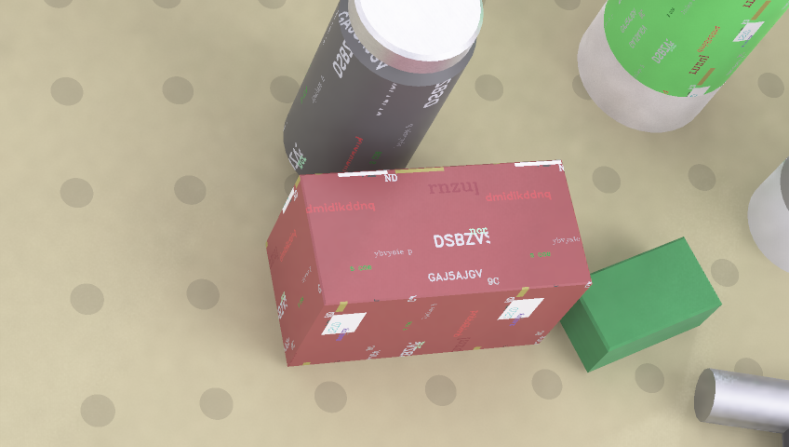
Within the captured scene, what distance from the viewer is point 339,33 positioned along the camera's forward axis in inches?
33.86

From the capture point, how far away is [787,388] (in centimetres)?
95.4

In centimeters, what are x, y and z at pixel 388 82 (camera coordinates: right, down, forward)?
(-0.3, -6.3, 85.4)

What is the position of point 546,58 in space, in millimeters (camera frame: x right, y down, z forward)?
(82, -89, 1032)

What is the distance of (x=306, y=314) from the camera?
2.879ft

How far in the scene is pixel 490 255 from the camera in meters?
0.882

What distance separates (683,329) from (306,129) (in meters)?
0.218

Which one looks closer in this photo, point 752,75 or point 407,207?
point 407,207

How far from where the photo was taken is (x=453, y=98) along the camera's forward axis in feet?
3.300

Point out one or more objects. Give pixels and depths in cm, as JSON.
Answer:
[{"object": "block", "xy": [639, 304], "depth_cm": 94.6}]

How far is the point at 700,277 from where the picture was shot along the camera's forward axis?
96.2 centimetres

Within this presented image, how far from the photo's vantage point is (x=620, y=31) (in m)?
0.984

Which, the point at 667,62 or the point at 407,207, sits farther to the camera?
the point at 667,62

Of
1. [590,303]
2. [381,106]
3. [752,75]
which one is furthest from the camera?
[752,75]

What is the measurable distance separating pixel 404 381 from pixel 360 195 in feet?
0.346

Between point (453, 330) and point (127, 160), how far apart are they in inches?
7.10

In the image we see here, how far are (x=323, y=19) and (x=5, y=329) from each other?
0.242 meters

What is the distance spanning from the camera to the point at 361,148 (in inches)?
35.78
